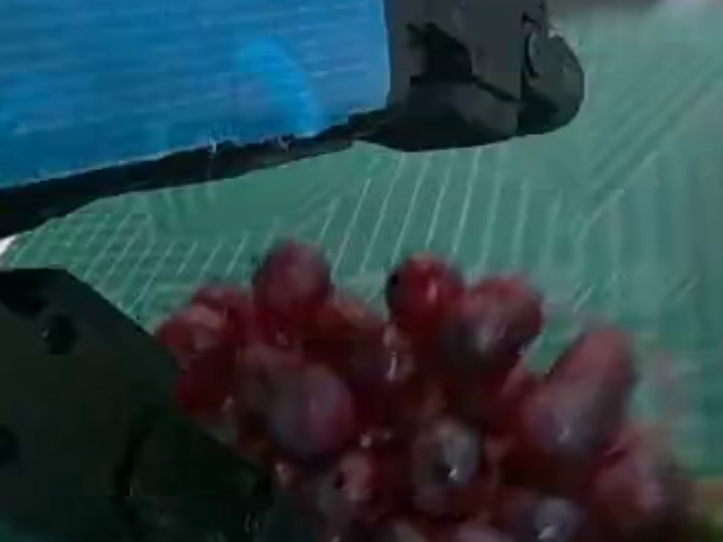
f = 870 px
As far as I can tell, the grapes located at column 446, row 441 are 5.8 inches from the camera.
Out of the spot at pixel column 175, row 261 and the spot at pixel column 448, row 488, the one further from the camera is the spot at pixel column 175, row 261.
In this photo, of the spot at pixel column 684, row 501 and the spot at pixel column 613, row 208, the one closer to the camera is the spot at pixel column 684, row 501.
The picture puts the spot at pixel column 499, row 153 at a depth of 12.1 inches.
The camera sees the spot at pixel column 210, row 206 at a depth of 12.9 inches.
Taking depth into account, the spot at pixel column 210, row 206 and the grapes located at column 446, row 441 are 7.9 inches apart.
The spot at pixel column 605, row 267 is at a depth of 9.6 inches.
